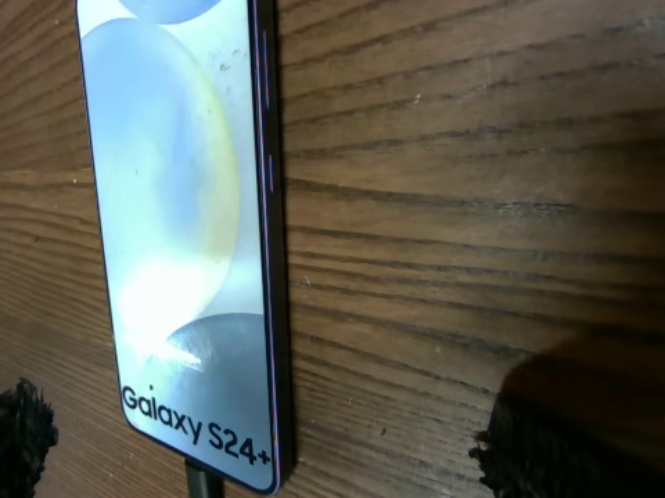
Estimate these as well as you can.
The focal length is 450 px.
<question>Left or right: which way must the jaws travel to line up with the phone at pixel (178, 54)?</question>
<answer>left</answer>
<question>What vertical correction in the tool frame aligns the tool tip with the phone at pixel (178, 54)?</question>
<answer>up 6.8cm</answer>
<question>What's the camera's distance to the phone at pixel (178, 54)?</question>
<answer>12.2cm</answer>
